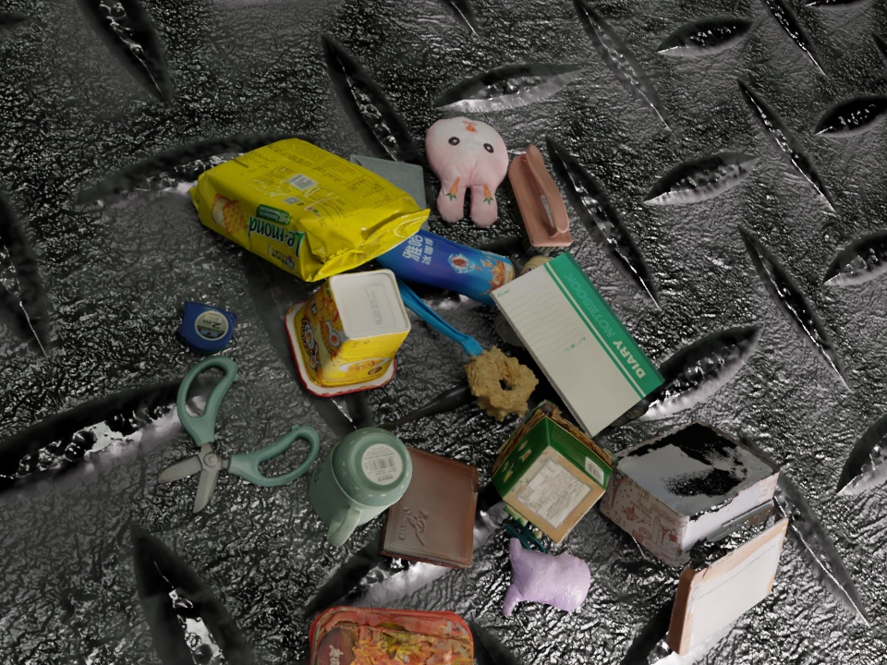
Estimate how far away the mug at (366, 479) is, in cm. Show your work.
Endpoints: (315, 512), (404, 443)
Real size ≈ 11.3 cm
Size in pixels = √((404 − 315)² + (512 − 443)²) = 113 px
Focal length ≈ 850 px
Depth = focal length × real size / size in pixels = 850 × 11.3 / 113 = 85.0 cm
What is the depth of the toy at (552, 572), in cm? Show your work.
Endpoints: (511, 578), (591, 579)
Real size ≈ 8.8 cm
Size in pixels = √((591 − 511)² + (579 − 578)²) = 80 px
Depth = focal length × real size / size in pixels = 850 × 8.8 / 80 = 93.5 cm
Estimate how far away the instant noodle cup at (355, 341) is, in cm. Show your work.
Endpoints: (291, 348), (409, 316)
Real size ≈ 13.3 cm
Size in pixels = √((409 − 291)² + (348 − 316)²) = 122 px
Depth = focal length × real size / size in pixels = 850 × 13.3 / 122 = 92.7 cm
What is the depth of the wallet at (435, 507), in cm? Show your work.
Endpoints: (445, 457), (424, 562)
Real size ≈ 11.7 cm
Size in pixels = √((445 − 424)² + (562 − 457)²) = 107 px
Depth = focal length × real size / size in pixels = 850 × 11.7 / 107 = 92.9 cm
